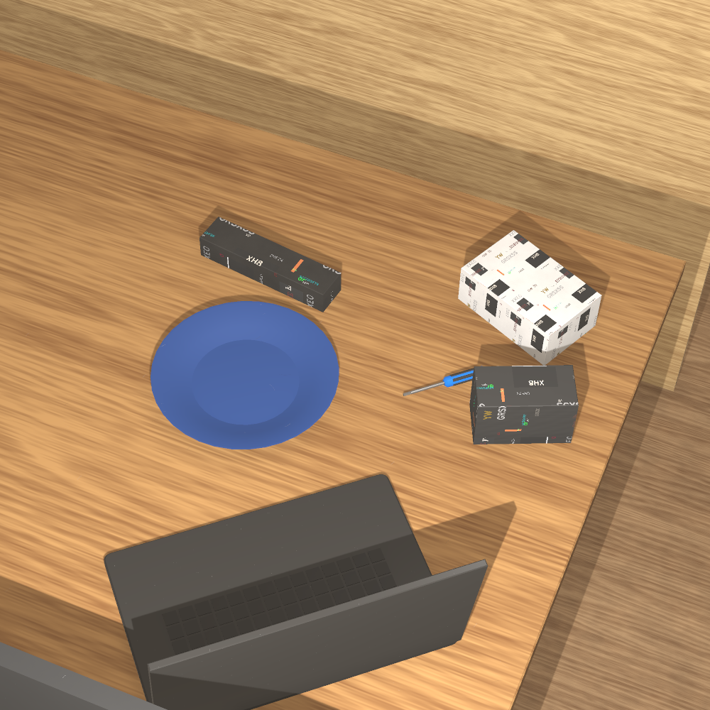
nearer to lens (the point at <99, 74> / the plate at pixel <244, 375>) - The plate at pixel <244, 375>
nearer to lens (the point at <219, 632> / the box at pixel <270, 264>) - The point at <219, 632>
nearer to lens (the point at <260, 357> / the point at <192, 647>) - The point at <192, 647>
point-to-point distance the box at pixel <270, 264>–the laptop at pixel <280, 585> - 0.47 meters
